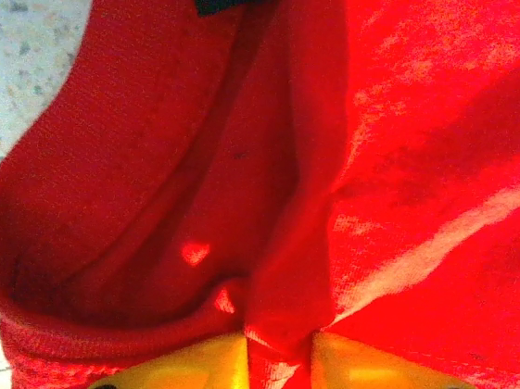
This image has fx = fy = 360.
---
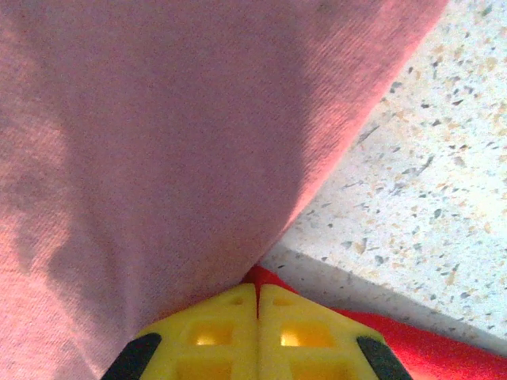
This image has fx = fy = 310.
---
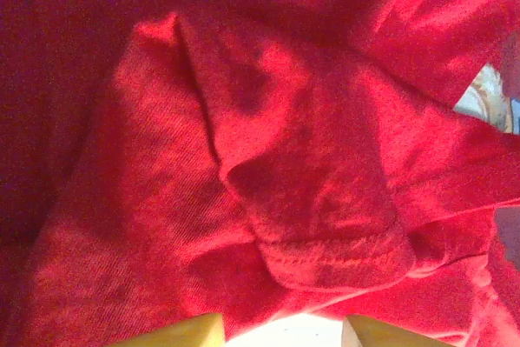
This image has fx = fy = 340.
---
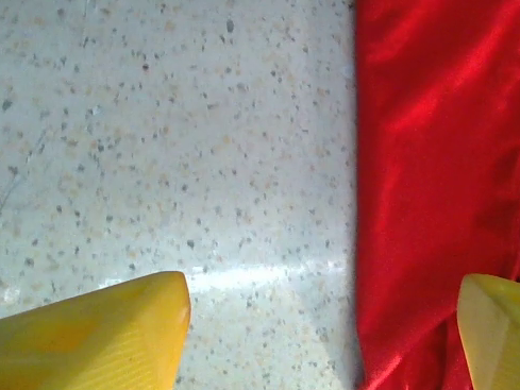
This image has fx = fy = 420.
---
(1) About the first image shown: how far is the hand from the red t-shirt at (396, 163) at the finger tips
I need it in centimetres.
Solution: Around 5.5 cm.
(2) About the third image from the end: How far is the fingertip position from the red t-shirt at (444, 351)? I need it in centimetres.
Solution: Around 8.4 cm.
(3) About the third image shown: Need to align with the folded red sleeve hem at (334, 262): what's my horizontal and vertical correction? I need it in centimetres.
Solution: 1.9 cm to the right, 0.0 cm up.
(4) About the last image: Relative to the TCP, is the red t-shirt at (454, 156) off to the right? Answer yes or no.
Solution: Yes.
